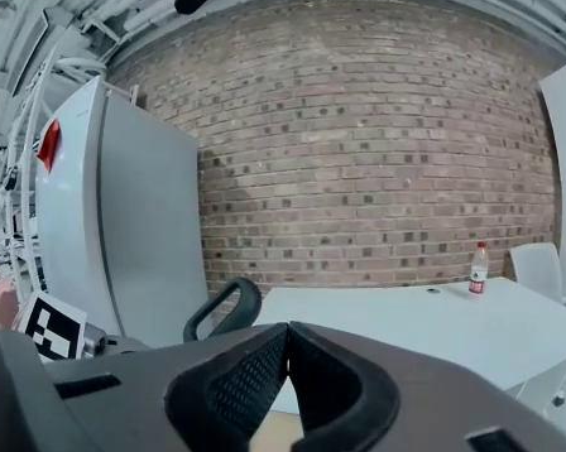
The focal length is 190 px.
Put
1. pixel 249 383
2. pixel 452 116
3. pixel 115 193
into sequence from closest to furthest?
pixel 249 383 → pixel 115 193 → pixel 452 116

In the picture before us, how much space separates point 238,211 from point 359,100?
0.786 metres

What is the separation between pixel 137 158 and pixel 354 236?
889 millimetres

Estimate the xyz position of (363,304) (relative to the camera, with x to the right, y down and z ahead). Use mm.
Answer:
(309, 306, 671)

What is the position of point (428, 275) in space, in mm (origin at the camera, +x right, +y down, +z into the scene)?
(690, 236, 753)

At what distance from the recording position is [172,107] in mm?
965

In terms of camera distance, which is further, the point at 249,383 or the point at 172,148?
the point at 172,148

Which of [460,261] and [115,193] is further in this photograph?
[460,261]

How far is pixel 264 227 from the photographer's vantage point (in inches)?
35.47

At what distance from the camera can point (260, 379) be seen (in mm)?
77

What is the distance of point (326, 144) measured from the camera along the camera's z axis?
809 mm

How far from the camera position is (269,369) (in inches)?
3.31

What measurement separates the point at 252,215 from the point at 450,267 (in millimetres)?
1001

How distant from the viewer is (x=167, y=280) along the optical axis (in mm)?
660

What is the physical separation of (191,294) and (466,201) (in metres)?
1.367

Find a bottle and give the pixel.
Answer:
[478,268]

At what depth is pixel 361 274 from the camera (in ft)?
2.697

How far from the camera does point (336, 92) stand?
776mm

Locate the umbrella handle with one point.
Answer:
(222, 306)
